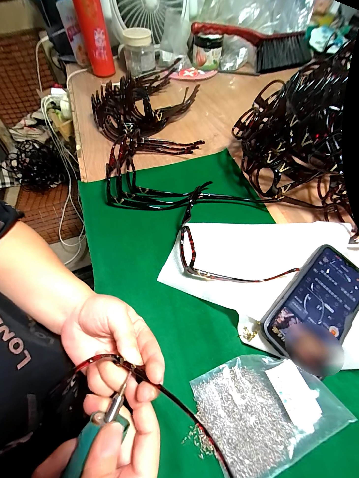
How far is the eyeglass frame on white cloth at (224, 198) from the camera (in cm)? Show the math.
Edge pixels: (183, 267), (298, 268)
Physical size across the view ≈ 17.3 cm
Size in pixels = √((298 - 183)² + (268 - 267)²) = 115 px
Focal length ≈ 190 px
Depth = focal length · physical size / size in pixels = 190 · 17.3 / 115 = 28.6 cm
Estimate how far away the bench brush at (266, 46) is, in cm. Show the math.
Edge pixels: (194, 41), (311, 53)
Physical size across the view ≈ 35.9 cm
Size in pixels = √((311 - 194)² + (53 - 41)²) = 118 px
Depth = focal length · physical size / size in pixels = 190 · 35.9 / 118 = 57.8 cm
